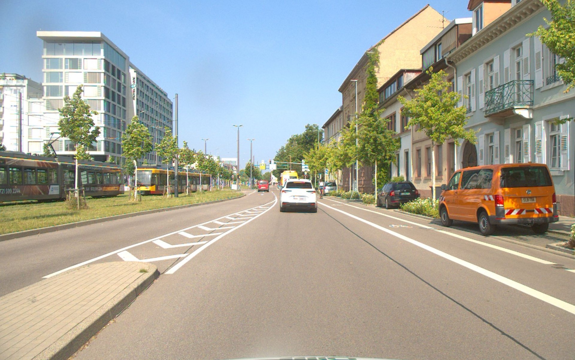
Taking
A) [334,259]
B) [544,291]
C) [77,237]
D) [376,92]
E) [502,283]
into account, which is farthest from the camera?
[376,92]

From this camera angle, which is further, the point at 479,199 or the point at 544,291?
the point at 479,199

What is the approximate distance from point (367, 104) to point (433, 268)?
44.8m

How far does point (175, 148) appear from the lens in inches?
1715

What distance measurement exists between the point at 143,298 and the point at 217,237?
7.33 meters

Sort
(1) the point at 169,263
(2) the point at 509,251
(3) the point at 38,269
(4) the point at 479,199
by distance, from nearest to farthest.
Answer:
(3) the point at 38,269, (1) the point at 169,263, (2) the point at 509,251, (4) the point at 479,199

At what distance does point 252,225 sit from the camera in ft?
58.8

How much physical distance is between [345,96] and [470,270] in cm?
6367

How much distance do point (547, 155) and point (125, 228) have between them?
1656 cm

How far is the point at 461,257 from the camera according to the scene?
10.5m

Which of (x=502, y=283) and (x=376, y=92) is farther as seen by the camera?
(x=376, y=92)

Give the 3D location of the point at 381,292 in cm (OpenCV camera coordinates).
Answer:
(129, 157, 693)

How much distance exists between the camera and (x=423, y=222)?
792 inches

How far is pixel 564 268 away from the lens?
9300 mm

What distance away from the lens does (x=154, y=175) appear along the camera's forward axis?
179 ft

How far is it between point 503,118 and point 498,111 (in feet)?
4.71

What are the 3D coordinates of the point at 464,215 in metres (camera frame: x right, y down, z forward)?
(5.53, 1.17, 15.56)

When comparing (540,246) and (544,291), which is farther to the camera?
(540,246)

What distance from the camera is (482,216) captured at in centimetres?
1399

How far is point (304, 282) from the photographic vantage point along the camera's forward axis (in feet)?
24.6

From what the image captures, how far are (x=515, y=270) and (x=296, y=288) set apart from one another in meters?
4.41

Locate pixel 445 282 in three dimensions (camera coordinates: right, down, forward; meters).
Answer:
(2.44, 1.60, 7.72)

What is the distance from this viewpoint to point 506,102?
22.9m
